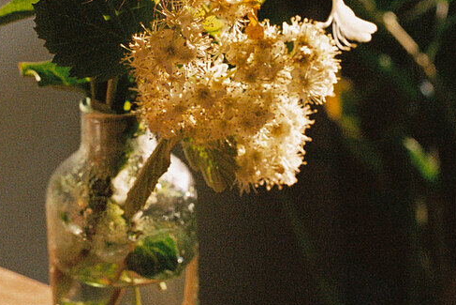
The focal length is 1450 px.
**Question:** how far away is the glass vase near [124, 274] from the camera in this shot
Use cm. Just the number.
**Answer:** 65.5

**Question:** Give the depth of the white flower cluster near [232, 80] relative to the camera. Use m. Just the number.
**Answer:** 0.585

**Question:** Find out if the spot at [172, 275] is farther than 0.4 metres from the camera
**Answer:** Yes

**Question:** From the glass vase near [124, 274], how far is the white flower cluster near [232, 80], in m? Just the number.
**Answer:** 0.125

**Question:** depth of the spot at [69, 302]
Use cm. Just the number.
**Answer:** 66.9

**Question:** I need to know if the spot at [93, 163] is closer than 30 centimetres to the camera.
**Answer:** No

